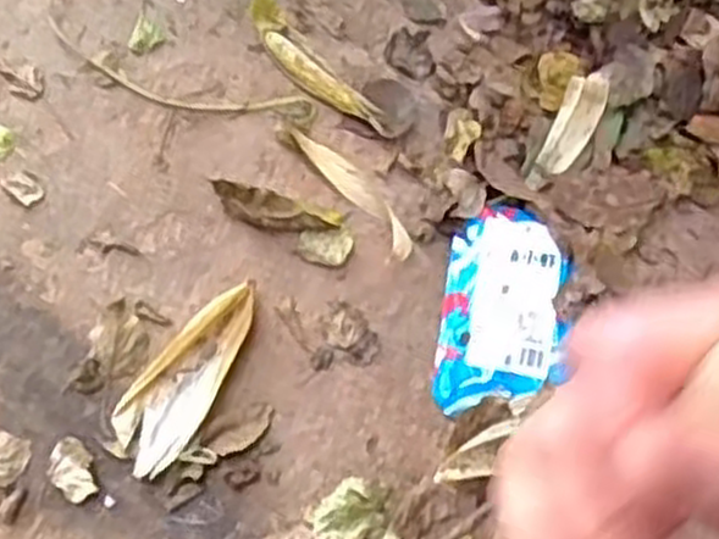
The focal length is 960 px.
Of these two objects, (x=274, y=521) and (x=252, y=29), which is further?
(x=252, y=29)

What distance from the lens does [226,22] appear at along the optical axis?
1.10 metres

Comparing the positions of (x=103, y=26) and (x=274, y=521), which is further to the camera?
(x=103, y=26)

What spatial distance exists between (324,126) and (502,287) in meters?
0.27

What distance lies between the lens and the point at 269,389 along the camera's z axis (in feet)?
3.18

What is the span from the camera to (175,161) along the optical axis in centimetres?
103.6

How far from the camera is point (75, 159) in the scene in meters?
1.04

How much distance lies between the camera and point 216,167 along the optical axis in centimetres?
104.0

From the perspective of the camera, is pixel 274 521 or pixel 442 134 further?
pixel 442 134

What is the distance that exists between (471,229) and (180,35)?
40.1cm

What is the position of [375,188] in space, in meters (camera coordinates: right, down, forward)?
(0.017, -0.087, 1.029)

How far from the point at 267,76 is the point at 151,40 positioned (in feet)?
0.45

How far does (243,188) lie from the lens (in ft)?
3.36

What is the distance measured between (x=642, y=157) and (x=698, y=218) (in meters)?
0.09

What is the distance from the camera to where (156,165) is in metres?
1.03

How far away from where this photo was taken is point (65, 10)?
3.608 ft

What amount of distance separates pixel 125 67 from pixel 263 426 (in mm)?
432

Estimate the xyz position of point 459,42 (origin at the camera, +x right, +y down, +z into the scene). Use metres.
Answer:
(0.112, -0.256, 1.079)

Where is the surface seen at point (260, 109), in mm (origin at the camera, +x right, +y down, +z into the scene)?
(-108, -176, 1058)

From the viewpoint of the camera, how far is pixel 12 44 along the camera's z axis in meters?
1.08

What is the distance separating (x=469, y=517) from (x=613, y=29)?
1.792 ft
